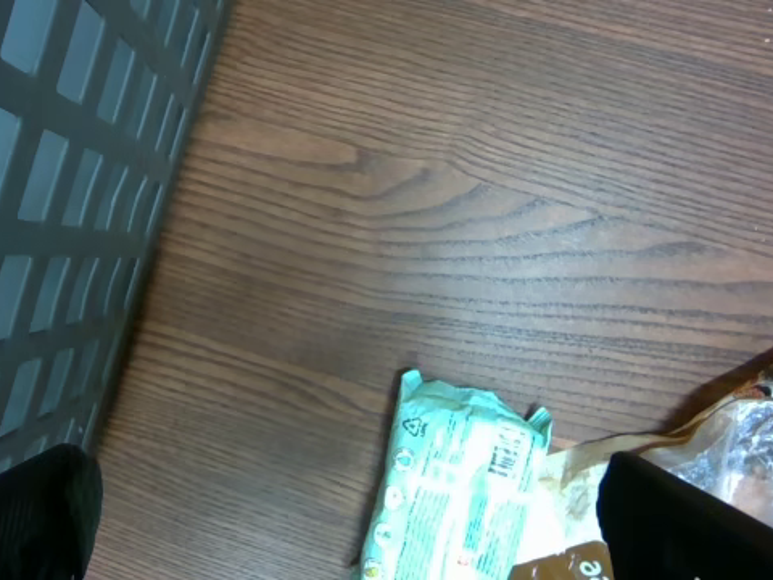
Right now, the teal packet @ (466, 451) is 17.9 centimetres from the gripper tips.
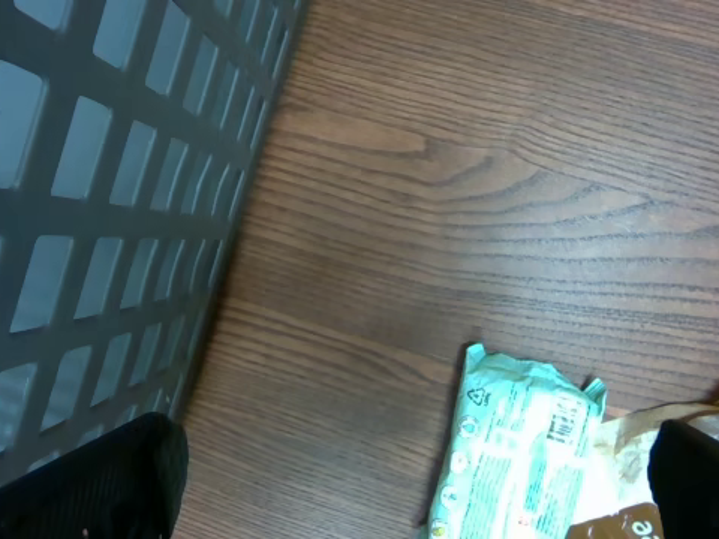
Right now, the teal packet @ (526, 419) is 17.9 centimetres from the gripper tips.
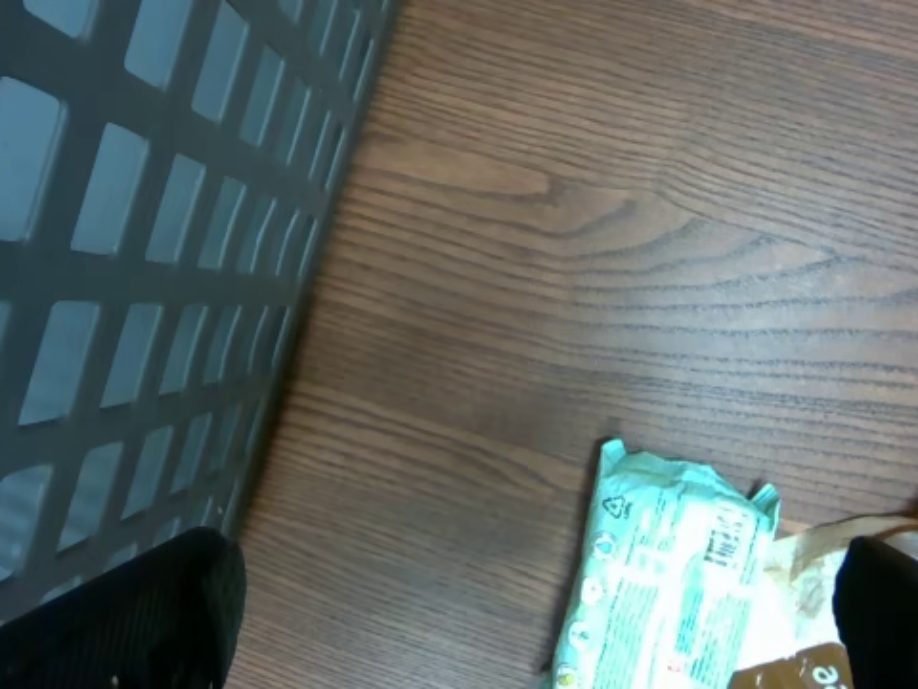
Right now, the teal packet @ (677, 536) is 17.9 centimetres from the gripper tips.
